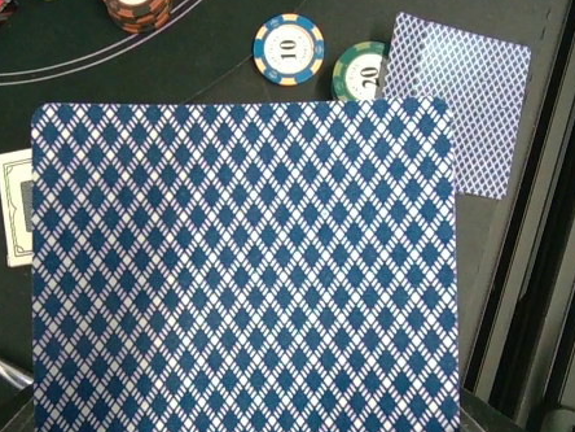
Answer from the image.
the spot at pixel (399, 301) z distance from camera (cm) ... 7.4
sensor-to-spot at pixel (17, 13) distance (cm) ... 29.7
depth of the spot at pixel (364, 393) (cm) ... 7.3
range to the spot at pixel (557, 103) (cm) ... 30.4
